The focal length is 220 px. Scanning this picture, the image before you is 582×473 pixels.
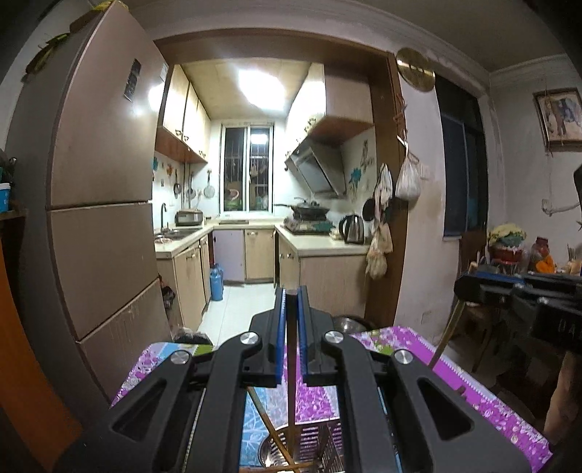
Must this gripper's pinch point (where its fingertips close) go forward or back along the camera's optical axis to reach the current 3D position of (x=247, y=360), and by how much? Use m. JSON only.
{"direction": "back", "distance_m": 0.058}

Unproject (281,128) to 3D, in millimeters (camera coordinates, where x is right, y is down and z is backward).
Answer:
(-150, -1680, -3048)

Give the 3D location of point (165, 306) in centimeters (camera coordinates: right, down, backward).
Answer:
(-79.2, 41.2, -120.7)

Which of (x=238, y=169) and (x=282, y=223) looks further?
(x=238, y=169)

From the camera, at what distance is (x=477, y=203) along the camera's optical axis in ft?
4.666

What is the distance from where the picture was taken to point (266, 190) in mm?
3280

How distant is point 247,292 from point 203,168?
5.998ft

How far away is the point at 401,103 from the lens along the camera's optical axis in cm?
103.8

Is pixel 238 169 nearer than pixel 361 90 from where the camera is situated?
No

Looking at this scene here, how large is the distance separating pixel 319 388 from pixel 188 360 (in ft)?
1.369

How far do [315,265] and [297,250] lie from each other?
6.00 inches

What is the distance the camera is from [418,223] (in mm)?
1182

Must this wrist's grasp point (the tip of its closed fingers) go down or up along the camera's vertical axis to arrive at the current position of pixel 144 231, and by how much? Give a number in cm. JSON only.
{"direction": "up", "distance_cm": 7.2}

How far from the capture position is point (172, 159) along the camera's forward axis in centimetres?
238.6

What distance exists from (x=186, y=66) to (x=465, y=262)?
278.2 centimetres

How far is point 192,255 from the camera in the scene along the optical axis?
1.631 m

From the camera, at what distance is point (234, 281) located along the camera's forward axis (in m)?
2.878

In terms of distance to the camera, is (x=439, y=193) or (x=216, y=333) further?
(x=216, y=333)

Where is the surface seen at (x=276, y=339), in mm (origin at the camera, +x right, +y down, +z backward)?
(-6, 38, -81)

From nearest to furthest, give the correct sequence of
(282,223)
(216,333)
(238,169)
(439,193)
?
1. (439,193)
2. (216,333)
3. (282,223)
4. (238,169)

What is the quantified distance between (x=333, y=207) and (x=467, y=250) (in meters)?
1.336

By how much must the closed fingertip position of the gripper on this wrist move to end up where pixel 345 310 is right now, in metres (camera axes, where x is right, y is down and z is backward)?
(0.394, 0.472, -1.407)

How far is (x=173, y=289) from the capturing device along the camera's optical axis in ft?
4.249

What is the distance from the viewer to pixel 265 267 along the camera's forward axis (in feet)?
9.311

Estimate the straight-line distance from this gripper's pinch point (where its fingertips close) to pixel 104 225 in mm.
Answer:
689

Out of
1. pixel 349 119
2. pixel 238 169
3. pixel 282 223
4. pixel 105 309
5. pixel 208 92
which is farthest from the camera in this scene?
pixel 238 169

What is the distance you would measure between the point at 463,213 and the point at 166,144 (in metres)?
2.666
